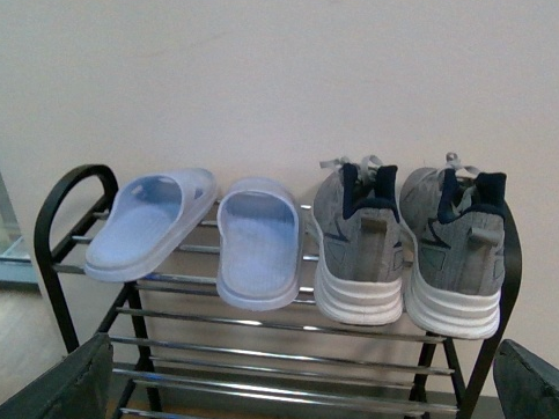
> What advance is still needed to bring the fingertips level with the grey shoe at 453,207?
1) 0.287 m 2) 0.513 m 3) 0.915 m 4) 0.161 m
1
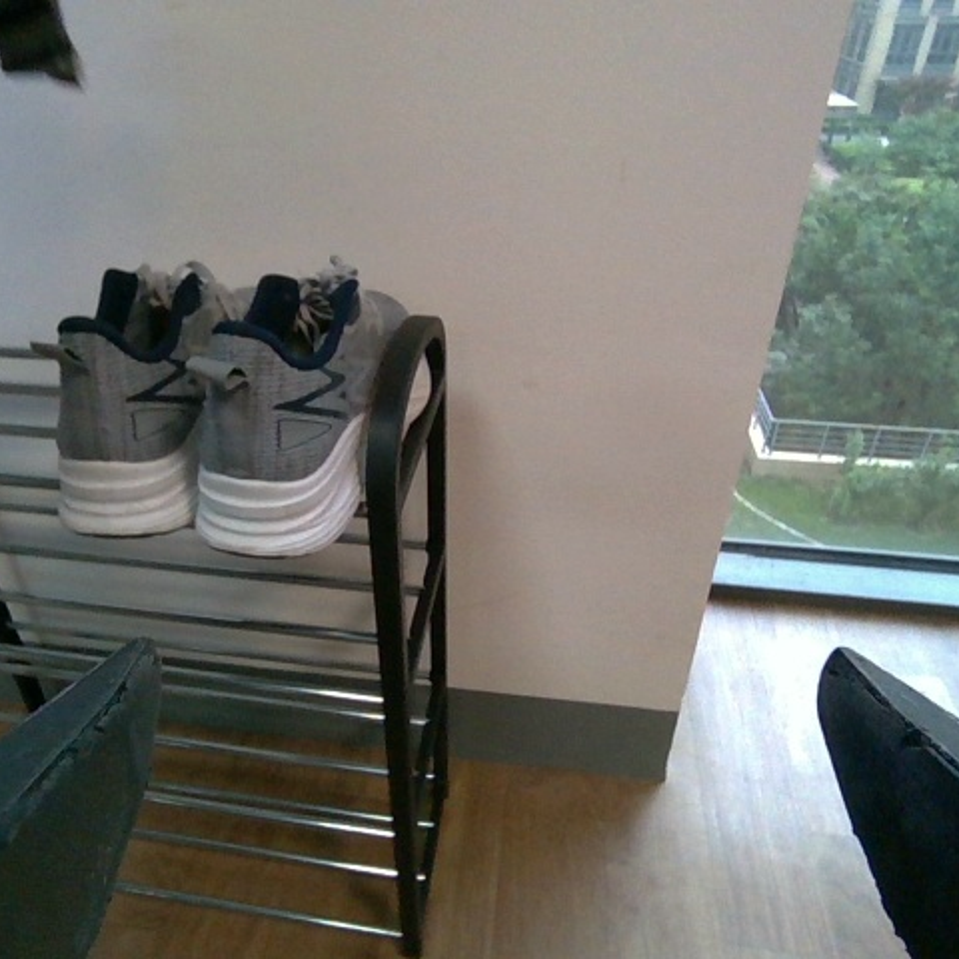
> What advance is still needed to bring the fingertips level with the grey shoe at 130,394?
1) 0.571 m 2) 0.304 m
2
